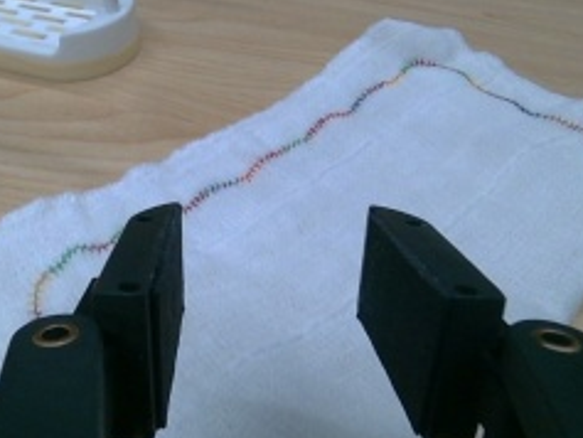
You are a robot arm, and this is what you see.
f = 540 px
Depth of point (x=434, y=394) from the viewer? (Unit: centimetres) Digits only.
7.6
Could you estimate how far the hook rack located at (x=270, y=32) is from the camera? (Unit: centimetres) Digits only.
not in the image
